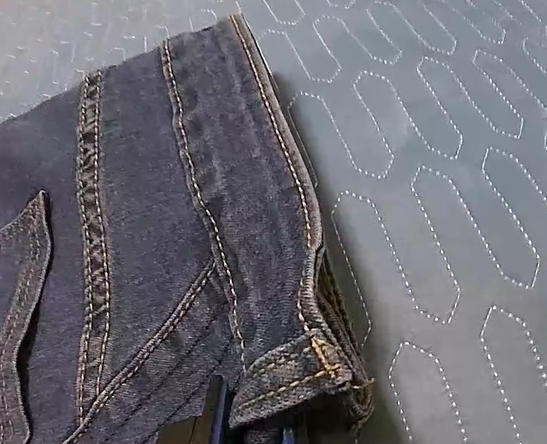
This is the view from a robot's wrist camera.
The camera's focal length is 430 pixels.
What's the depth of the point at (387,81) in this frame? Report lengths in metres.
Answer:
0.214
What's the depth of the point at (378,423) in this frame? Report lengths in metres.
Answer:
0.133
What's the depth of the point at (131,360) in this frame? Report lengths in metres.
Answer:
0.136
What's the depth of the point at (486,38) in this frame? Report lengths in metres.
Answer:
0.218
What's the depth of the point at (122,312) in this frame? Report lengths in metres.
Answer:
0.144
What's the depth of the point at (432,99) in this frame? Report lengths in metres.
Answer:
0.201
